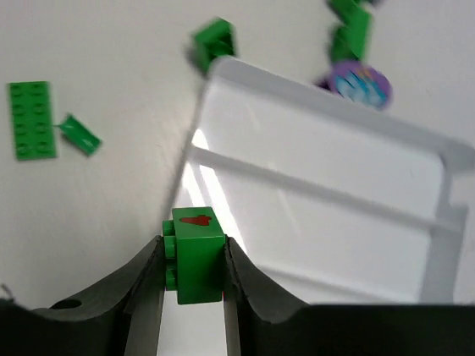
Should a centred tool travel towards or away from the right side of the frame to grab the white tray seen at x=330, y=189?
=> towards
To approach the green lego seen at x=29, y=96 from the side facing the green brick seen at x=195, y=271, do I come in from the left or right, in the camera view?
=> right
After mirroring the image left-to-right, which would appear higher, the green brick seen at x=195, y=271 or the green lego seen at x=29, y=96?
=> the green lego
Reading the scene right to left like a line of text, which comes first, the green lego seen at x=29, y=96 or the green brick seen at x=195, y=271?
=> the green brick
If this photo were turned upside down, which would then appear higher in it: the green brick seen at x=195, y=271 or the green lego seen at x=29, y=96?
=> the green brick
